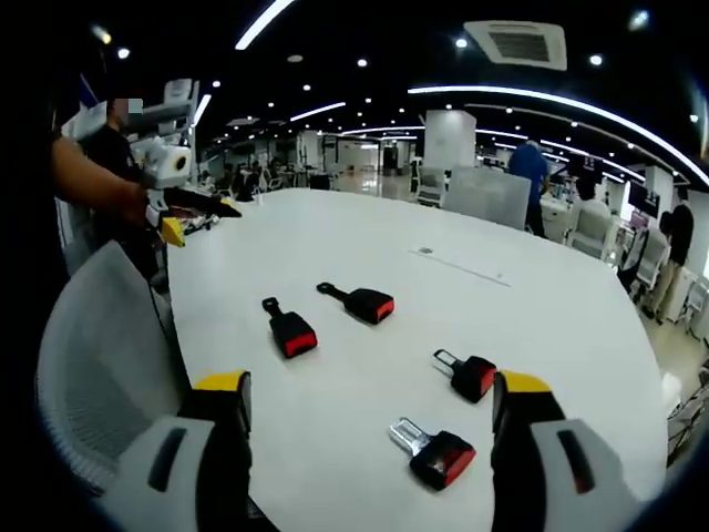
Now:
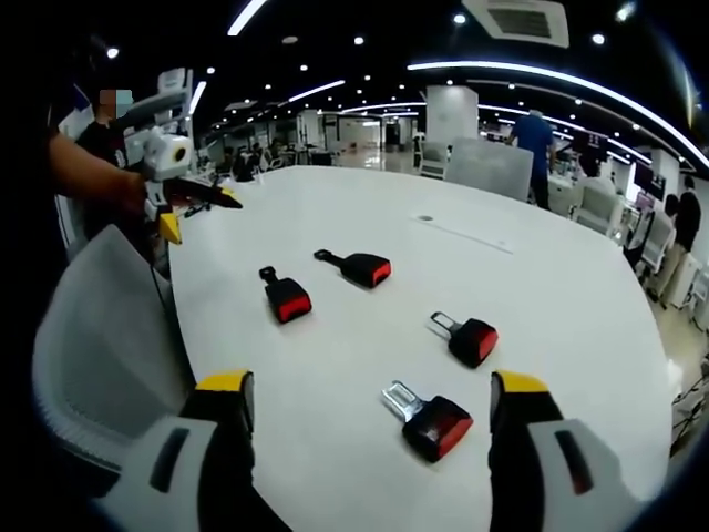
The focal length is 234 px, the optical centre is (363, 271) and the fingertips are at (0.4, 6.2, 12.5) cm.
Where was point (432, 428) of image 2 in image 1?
[439, 460]
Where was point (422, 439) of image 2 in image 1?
[430, 471]
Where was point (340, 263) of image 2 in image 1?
[344, 297]
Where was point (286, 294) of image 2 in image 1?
[291, 329]
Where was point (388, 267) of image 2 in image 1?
[391, 304]
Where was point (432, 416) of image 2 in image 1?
[439, 449]
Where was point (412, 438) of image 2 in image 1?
[420, 470]
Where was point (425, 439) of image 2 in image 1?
[433, 471]
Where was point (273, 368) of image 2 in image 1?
[279, 402]
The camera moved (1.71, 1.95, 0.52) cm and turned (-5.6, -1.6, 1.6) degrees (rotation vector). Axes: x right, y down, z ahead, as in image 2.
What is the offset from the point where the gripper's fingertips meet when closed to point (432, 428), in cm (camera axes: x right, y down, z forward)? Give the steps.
Same point in image 1: (439, 460)
Lens distortion: too large to triangulate
Estimated depth ≈ 14.8 cm
Right of the camera ≈ 5.4 cm
Down from the camera ≈ 12.4 cm
Offset = (right, down, depth) - fingertips = (5.4, 12.4, 14.8) - (0.4, 6.2, 12.5) = (5.0, 6.2, 2.3) cm
Between the fingers? no
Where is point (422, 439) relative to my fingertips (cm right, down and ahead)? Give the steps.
Same point in image 1: (430, 471)
Lens distortion: too large to triangulate
Estimated depth ≈ 14.3 cm
Right of the camera ≈ 4.6 cm
Down from the camera ≈ 13.1 cm
Offset = (right, down, depth) - fingertips = (4.6, 13.1, 14.3) - (0.4, 6.2, 12.5) = (4.2, 6.9, 1.8) cm
Between the fingers? no
